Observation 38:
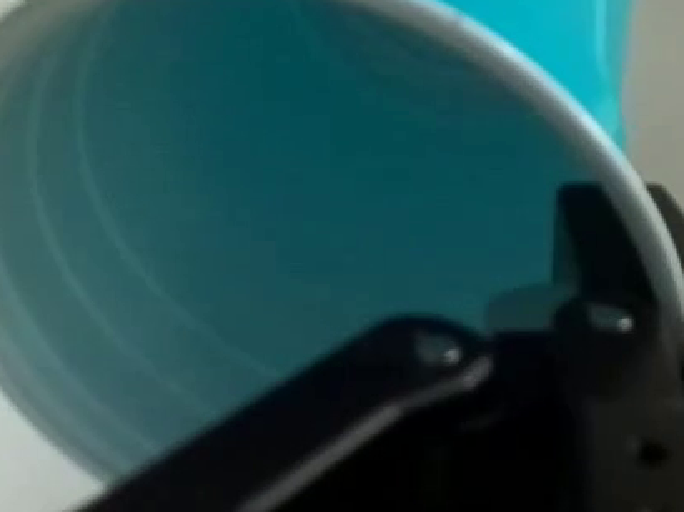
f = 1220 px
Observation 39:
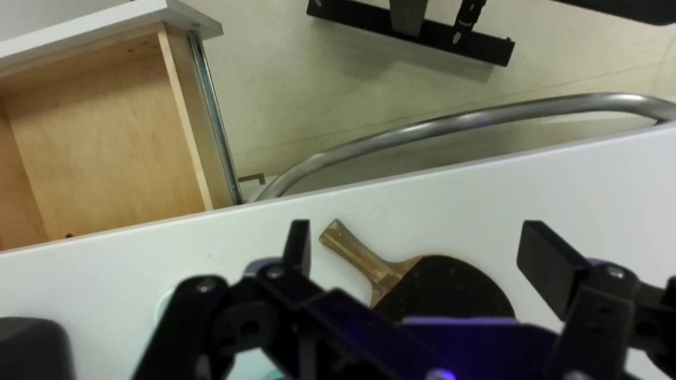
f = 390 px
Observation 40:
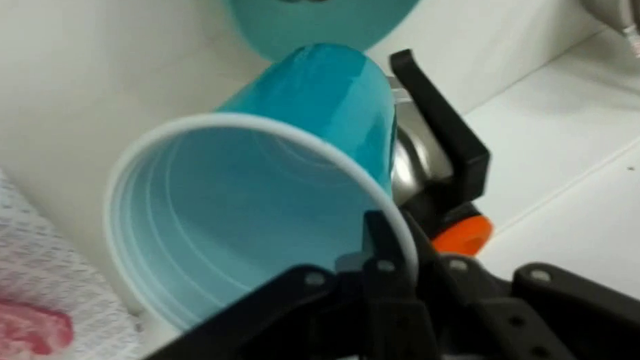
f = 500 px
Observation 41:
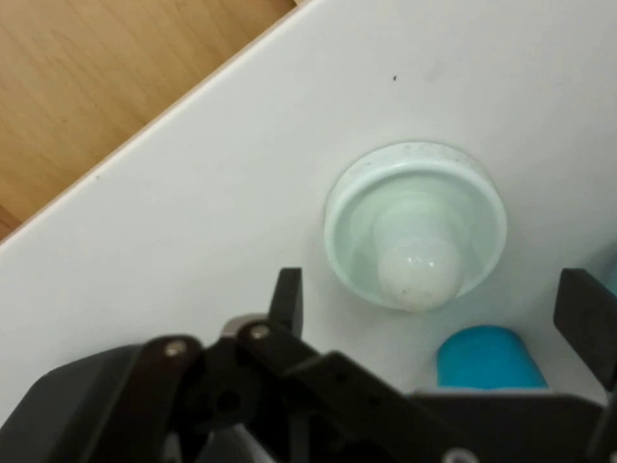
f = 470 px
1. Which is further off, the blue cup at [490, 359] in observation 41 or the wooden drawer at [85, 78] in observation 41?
wooden drawer
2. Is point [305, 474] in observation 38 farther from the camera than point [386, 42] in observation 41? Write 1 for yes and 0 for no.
0
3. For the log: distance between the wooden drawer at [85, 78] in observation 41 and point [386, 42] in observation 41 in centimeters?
29.8
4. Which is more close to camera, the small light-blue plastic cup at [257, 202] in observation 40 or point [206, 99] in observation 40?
small light-blue plastic cup at [257, 202] in observation 40
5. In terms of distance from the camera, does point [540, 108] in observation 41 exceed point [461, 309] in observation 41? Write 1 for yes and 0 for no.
0
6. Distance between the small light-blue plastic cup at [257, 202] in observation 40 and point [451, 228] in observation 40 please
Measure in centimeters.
27.1
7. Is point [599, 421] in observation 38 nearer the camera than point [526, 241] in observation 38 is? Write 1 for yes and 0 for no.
1
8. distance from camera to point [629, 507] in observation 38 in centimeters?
9.2
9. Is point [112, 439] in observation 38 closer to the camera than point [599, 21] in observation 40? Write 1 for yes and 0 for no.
1
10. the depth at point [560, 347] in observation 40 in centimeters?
9.1
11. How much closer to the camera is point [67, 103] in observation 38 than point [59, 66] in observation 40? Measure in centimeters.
14.8
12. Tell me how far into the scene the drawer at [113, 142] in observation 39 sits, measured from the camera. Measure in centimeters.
65.0
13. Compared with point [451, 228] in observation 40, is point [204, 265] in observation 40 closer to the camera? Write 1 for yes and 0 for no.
1
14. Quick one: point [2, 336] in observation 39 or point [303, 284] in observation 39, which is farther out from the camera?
point [2, 336] in observation 39
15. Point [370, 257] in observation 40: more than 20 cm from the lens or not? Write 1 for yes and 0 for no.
0
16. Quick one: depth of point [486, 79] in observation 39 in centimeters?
125.4
